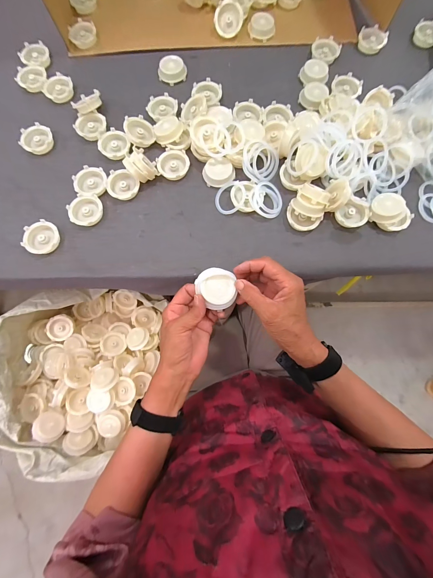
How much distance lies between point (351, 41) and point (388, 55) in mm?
88

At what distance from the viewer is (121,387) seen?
556mm

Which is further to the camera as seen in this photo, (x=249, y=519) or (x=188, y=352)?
(x=188, y=352)

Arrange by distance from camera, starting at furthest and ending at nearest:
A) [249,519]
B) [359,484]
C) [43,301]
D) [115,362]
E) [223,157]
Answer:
[115,362] → [43,301] → [223,157] → [359,484] → [249,519]

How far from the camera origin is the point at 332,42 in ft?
1.72

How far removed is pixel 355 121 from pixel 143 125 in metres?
0.38

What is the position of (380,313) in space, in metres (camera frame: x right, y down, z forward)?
(0.721, 0.106, 1.102)

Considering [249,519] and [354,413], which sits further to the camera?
[354,413]

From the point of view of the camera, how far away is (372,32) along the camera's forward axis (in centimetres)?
53.6

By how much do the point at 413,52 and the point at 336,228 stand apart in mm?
475

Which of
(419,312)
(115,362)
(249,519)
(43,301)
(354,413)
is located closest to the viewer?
(249,519)

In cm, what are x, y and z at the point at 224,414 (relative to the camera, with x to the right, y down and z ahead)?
(1.2, 19.0, 38.0)

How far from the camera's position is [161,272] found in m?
0.43

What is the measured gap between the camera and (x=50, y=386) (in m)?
0.57

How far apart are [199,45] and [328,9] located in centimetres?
30.4

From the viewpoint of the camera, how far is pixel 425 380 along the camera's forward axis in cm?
106.4

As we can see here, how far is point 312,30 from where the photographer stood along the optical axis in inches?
21.67

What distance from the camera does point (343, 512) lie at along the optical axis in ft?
0.62

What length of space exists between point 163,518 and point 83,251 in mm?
391

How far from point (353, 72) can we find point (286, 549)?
742 millimetres

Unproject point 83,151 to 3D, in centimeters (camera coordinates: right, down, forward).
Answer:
(-25.8, -26.7, 48.7)

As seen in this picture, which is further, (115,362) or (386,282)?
(386,282)

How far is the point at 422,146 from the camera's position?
1.495 ft
